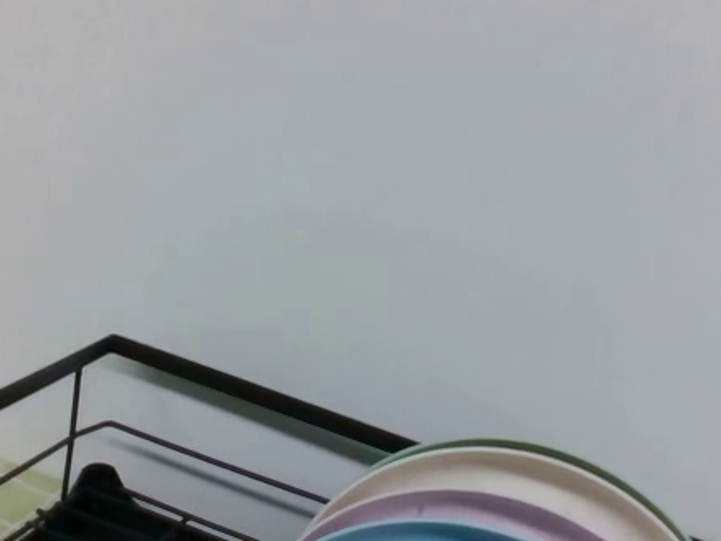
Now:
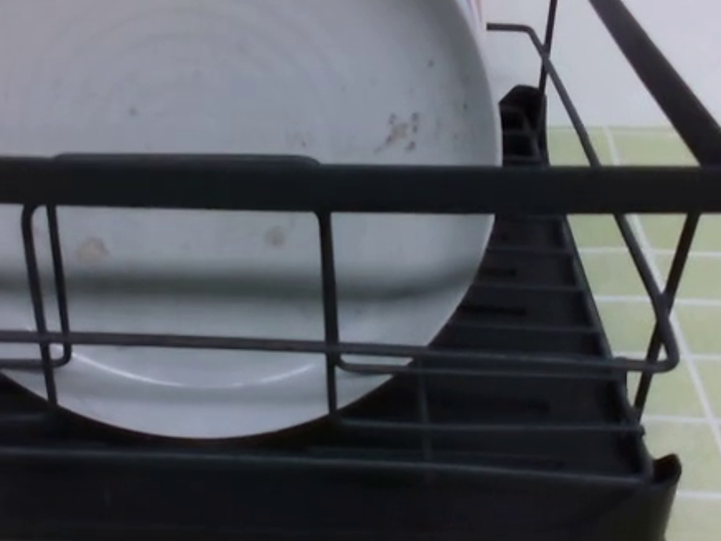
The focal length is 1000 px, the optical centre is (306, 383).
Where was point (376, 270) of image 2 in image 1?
out of view
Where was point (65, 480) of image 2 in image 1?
out of view
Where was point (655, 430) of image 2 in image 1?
out of view
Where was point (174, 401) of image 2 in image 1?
out of view
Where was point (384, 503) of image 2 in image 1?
out of view
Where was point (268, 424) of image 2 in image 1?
out of view
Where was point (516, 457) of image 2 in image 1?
out of view
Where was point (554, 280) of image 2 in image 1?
out of view
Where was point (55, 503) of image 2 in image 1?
out of view
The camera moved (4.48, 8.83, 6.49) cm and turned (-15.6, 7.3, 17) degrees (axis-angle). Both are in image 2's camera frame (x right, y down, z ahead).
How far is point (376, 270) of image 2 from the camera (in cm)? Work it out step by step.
In image 1: out of view, so can't triangulate
Depth ~ 29.9 cm
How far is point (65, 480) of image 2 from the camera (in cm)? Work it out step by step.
In image 1: out of view, so can't triangulate
Depth ~ 29.8 cm
